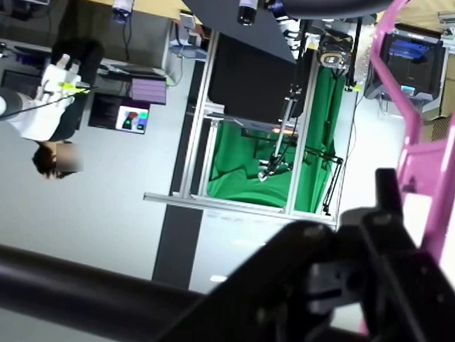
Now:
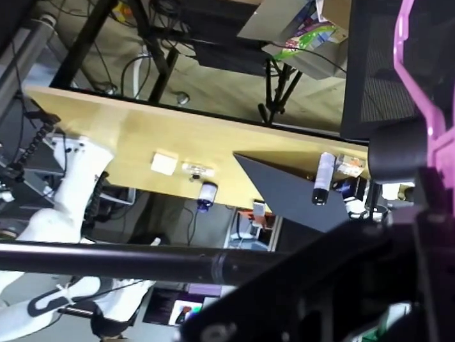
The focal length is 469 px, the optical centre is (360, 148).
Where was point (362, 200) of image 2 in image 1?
[296, 21]
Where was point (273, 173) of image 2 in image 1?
out of view
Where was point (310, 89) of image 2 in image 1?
out of view
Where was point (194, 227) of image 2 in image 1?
[130, 30]
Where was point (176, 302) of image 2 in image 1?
[121, 108]
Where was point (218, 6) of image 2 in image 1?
out of view
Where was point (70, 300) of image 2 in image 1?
out of view
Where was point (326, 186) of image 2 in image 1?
[253, 3]
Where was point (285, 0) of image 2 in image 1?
out of view
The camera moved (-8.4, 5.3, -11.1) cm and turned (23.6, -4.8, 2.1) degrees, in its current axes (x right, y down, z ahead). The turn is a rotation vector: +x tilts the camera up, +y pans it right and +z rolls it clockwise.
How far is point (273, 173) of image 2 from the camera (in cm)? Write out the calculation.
In image 1: out of view, so can't triangulate
Estimated depth ≈ 171.7 cm
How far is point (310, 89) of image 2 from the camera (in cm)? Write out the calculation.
In image 1: out of view, so can't triangulate
Estimated depth ≈ 258.7 cm
